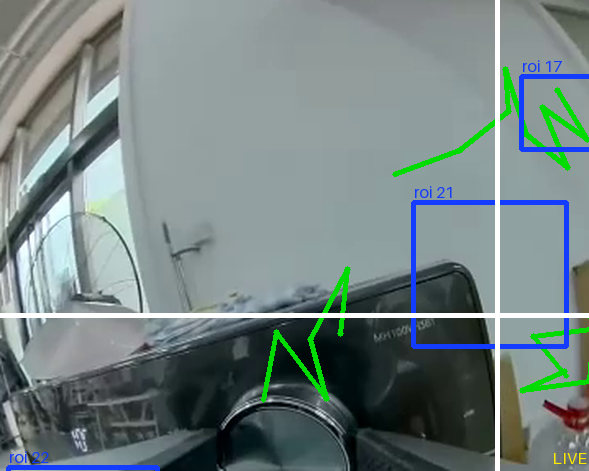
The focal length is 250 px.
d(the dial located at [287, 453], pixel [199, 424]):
5.4cm
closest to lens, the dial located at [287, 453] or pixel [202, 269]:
the dial located at [287, 453]
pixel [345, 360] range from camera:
9.8cm
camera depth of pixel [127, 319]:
27.0cm
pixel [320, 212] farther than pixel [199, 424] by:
77.9cm
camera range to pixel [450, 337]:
9.3cm
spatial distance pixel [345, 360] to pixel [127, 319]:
29.7cm
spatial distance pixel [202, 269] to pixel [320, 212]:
49.7cm
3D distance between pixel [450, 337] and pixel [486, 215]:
89.4cm
